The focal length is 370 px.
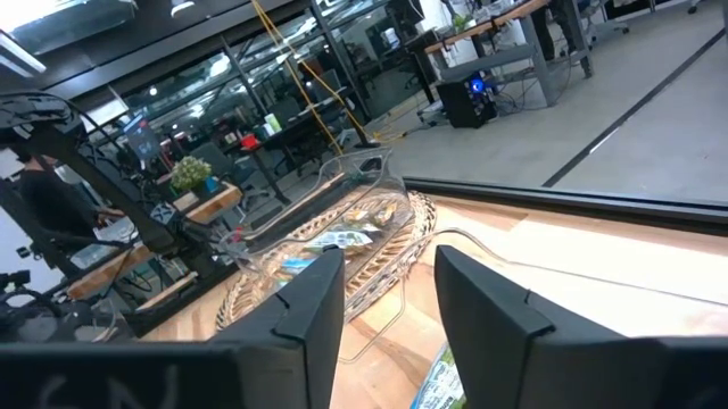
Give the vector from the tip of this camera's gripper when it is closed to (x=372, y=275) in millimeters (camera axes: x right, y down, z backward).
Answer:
(3, 74, -356)

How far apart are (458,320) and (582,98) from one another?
3.595m

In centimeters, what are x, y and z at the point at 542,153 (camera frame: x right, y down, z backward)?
(124.5, -33.0, -255.5)

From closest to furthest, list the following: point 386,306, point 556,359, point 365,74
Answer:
1. point 556,359
2. point 386,306
3. point 365,74

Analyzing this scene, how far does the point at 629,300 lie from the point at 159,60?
202.04 inches

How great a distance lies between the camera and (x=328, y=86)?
196.80 inches

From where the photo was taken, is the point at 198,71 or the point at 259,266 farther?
the point at 198,71

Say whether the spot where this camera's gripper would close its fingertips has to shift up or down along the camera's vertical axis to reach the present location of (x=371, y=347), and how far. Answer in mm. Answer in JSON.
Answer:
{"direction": "down", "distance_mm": 124}

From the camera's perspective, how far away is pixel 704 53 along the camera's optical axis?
105.66 inches

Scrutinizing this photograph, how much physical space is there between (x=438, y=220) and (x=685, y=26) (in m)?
4.309

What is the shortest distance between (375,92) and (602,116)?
316.4cm

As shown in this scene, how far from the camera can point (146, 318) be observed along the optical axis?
67.4cm

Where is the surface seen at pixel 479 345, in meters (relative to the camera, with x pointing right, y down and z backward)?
(0.024, 0.030, -0.077)

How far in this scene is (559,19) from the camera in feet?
11.296

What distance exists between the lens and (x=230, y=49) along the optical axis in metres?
4.577

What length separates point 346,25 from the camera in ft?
16.095

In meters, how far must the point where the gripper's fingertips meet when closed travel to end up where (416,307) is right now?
0.290

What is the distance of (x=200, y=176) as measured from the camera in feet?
6.165

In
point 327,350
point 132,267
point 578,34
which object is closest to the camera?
point 327,350

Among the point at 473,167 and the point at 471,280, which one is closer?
the point at 471,280

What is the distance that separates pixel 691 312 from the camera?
0.243m

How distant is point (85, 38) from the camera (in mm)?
3996

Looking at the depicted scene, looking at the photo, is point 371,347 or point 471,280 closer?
point 471,280

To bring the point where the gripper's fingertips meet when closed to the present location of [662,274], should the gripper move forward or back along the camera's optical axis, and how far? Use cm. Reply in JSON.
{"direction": "forward", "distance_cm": 16.8}

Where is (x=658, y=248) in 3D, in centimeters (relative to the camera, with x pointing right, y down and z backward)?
(24.2, 3.8, -30.0)

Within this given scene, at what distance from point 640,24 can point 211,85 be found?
16.355ft

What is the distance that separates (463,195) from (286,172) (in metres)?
4.648
